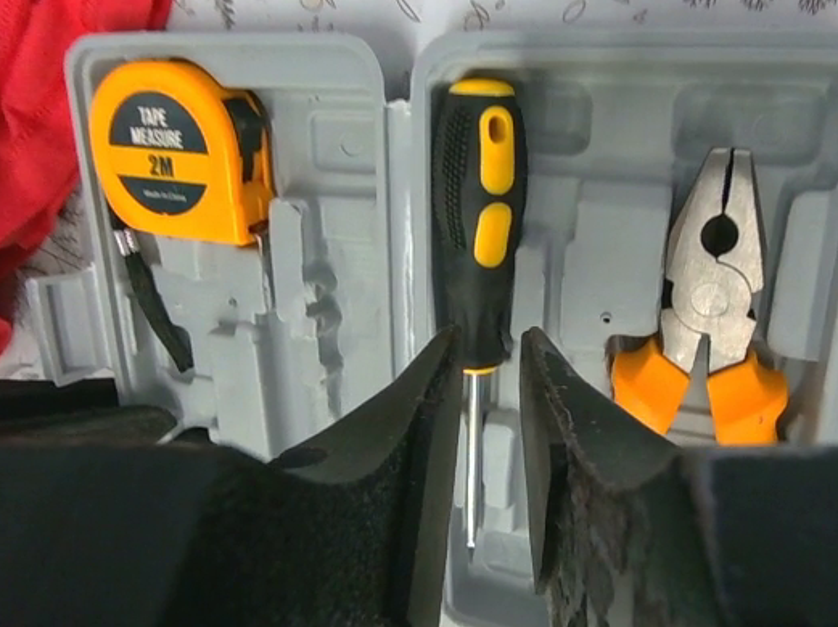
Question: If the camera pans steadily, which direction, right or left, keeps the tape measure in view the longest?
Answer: Left.

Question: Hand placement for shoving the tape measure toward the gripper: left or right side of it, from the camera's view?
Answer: Left.

